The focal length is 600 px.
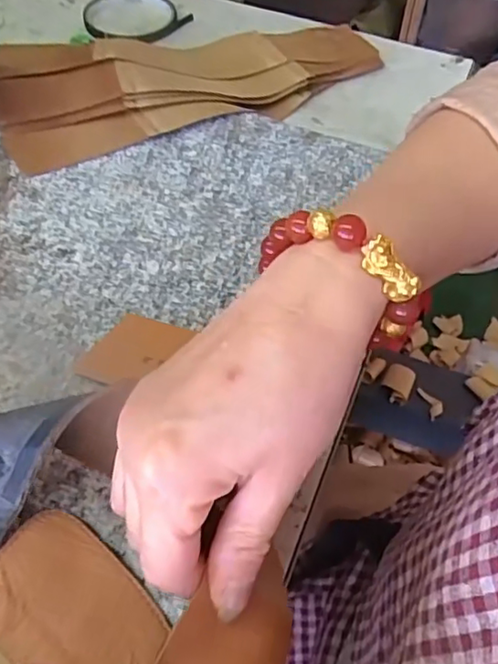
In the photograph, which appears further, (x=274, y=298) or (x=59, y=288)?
(x=59, y=288)

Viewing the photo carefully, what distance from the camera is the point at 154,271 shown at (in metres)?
0.36

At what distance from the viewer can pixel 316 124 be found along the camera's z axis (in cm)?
49.2

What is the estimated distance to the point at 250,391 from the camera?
7.37 inches

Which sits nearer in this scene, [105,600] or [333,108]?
[105,600]

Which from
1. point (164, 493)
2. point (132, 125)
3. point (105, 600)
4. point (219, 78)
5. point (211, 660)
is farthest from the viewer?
point (219, 78)

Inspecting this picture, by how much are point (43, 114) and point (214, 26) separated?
0.21 meters

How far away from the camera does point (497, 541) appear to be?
0.620 ft

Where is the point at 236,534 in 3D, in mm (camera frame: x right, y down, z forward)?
(-4, 70, 206)

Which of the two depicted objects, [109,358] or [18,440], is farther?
[109,358]

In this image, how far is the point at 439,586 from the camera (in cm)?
20.9

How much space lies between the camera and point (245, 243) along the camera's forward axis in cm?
37.6

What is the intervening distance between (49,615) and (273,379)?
0.14 meters

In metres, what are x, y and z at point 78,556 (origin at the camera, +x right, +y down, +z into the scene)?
(-0.070, 0.092, 0.249)

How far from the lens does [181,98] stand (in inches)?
17.88

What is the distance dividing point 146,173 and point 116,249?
2.86 inches

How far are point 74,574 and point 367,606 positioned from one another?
15.7 centimetres

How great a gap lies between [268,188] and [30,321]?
0.18 meters

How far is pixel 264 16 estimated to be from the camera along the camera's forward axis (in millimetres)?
591

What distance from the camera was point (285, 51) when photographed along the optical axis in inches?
20.35

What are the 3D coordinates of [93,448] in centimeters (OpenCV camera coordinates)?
(-7.0, 5.3, 27.4)

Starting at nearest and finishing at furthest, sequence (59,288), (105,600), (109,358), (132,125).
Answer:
(105,600) < (109,358) < (59,288) < (132,125)

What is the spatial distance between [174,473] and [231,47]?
436 mm
